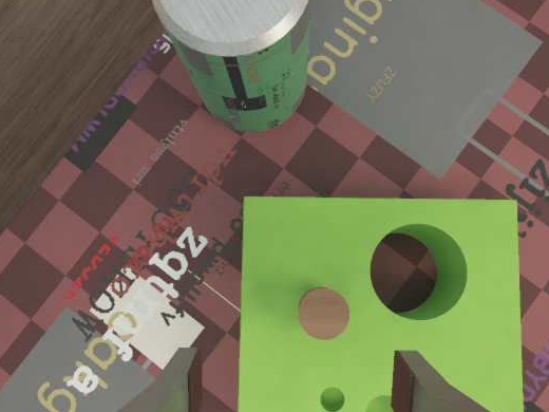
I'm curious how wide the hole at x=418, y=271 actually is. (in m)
0.05
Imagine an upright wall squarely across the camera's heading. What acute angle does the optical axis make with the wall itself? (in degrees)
10
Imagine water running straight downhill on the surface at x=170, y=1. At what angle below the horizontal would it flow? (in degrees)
0
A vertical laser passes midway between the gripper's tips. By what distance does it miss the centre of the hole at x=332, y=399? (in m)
0.04
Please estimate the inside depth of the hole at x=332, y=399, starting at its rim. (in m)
0.01
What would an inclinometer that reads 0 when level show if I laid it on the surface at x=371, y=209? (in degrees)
0
